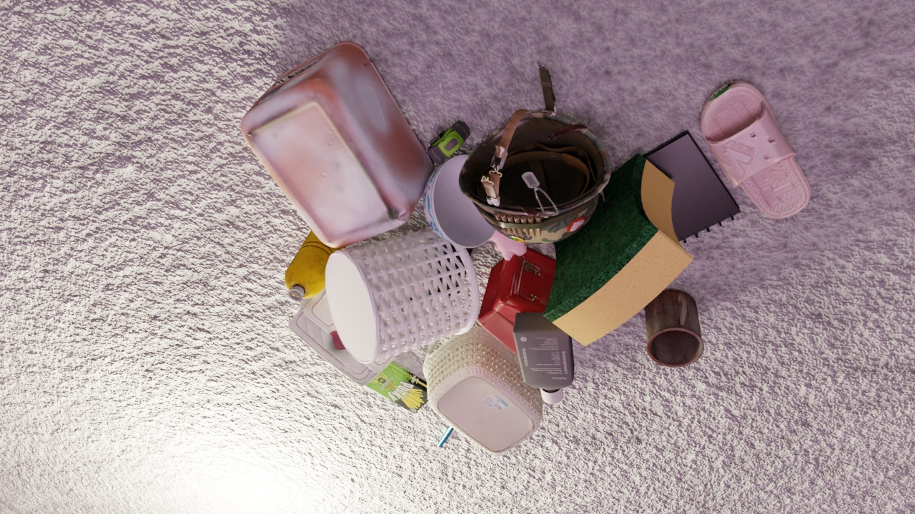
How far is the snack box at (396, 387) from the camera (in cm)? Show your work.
Edges: (378, 373), (425, 403)
Real size parallel to the image plane ≈ 11.8 cm
Apparent size = √((425 − 378)² + (403 − 373)²) = 56 px
Focal length ≈ 660 px
Depth = focal length × real size / apparent size = 660 × 11.8 / 56 = 139.1 cm
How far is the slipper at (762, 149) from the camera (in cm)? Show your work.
Edges: (719, 88), (789, 217)
Real size parallel to the image plane ≈ 20.9 cm
Apparent size = √((789 − 719)² + (217 − 88)²) = 147 px
Depth = focal length × real size / apparent size = 660 × 20.9 / 147 = 93.8 cm
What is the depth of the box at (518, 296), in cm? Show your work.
Edges: (531, 248), (500, 342)
Real size parallel to the image plane ≈ 16.7 cm
Apparent size = √((531 − 500)² + (342 − 248)²) = 99 px
Depth = focal length × real size / apparent size = 660 × 16.7 / 99 = 111.3 cm
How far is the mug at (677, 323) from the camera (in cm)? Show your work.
Edges: (674, 289), (674, 367)
Real size parallel to the image plane ≈ 13.2 cm
Apparent size = 367 − 289 = 78 px
Depth = focal length × real size / apparent size = 660 × 13.2 / 78 = 111.7 cm
